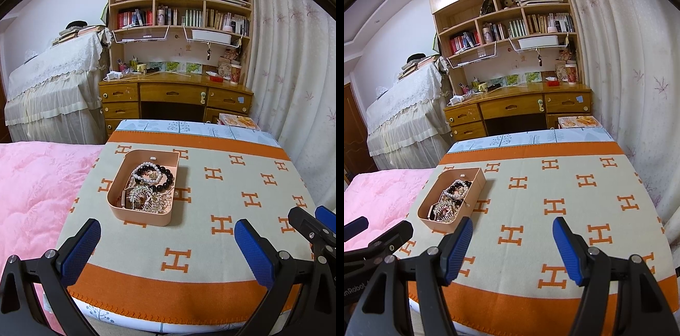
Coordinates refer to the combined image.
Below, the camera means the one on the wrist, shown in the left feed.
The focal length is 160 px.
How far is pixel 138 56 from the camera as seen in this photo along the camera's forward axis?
4.279ft

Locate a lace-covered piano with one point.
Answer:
[53, 88]

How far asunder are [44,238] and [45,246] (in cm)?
2.7

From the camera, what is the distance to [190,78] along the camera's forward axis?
109.1cm

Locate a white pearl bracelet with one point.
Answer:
(141, 167)

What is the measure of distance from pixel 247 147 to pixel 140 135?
378 millimetres

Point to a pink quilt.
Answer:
(12, 194)

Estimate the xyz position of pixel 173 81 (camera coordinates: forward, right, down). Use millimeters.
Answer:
(1007, 44, -612)

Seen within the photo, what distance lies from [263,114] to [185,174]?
87.5cm

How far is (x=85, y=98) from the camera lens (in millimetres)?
1094

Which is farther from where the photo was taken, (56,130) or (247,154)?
(56,130)

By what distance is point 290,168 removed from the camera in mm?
432

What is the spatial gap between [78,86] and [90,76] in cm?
15.4

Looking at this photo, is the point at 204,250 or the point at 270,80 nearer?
the point at 204,250

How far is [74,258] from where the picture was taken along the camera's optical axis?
66mm

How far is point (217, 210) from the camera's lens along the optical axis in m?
0.321

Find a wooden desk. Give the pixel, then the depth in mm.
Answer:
(174,93), 1065 mm

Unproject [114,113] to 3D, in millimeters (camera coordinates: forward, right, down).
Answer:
(1222, -442, -455)

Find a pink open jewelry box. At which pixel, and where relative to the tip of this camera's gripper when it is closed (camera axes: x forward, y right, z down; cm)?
[125,168], offset (24.5, -9.9, -4.0)

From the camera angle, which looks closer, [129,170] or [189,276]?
[189,276]

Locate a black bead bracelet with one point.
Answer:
(169, 179)

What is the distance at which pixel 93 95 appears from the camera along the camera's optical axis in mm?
1142

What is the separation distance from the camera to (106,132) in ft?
4.576
